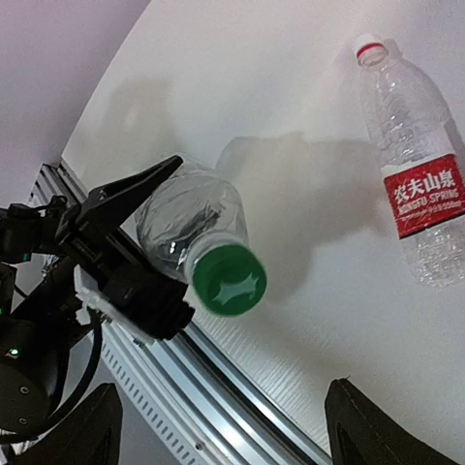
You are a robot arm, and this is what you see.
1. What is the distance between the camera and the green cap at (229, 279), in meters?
0.134
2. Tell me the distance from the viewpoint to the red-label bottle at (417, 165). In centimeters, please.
21.0
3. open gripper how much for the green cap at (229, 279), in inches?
1.1
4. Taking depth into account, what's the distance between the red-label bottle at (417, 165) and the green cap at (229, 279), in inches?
6.8
